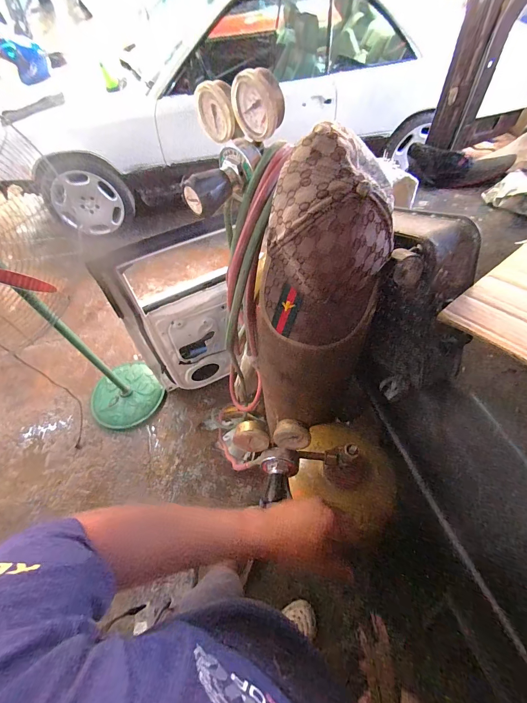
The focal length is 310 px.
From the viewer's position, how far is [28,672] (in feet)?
0.558

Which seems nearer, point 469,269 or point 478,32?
point 469,269

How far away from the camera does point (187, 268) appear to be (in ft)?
7.378

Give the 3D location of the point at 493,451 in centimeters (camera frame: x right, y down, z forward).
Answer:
(42.8, 18.5, 58.1)

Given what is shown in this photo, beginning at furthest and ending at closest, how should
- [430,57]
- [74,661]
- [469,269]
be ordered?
[430,57]
[469,269]
[74,661]

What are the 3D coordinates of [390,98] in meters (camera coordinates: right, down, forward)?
(0.851, -1.695, 2.095)

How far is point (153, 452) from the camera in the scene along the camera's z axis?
5.191 feet

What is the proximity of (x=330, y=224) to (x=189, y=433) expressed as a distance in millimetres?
1475

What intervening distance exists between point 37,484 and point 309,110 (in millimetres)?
2695

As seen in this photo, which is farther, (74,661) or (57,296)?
(57,296)

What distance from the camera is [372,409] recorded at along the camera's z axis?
2.504 feet

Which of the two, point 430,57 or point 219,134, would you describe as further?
point 430,57

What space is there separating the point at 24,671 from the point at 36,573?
0.100 m

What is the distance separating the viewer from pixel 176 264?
2.231m

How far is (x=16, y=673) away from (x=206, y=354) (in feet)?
4.431

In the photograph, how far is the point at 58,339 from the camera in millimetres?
1927

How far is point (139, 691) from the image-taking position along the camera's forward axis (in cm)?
19.7

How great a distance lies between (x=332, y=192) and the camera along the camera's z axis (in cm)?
31.1

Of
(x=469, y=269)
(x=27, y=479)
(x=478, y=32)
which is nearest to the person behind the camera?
(x=469, y=269)

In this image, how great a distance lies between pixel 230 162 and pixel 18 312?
2336 millimetres

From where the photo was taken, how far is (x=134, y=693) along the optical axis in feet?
0.635

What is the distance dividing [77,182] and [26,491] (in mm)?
1973

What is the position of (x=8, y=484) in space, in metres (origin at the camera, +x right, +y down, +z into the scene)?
(-1.226, 0.636, 1.500)
